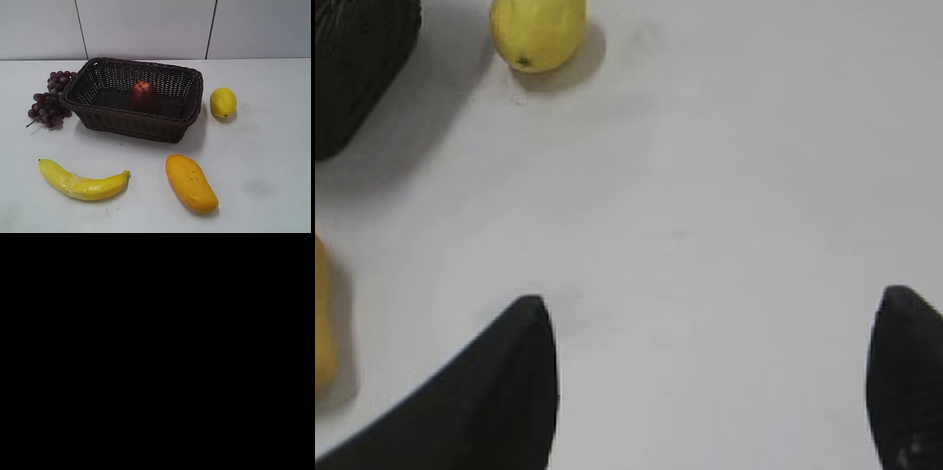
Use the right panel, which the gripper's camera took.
### Figure out whether the basket at (329, 77) lies left or right of the hand. Reply in plain English.
The basket at (329, 77) is positioned to the gripper's left.

### Project the fingertip-to-basket at (329, 77) vector onto the approach axis: how long is it? Give it in centimetres. Reply in plain English.
Moving straight along its axis, the tool tip reaches the level of the basket at (329, 77) after 28.9 cm.

